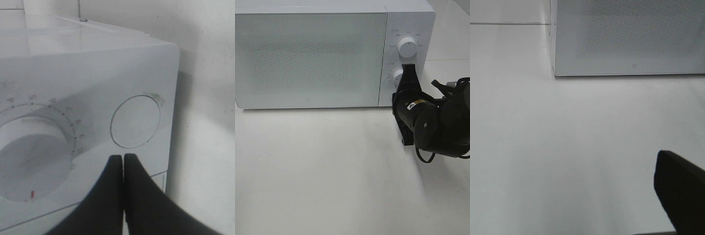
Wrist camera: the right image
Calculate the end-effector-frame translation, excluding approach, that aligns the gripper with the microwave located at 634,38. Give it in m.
Correction is 0.152m to the right and 0.028m up.
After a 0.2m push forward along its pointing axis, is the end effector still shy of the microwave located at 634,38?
Yes.
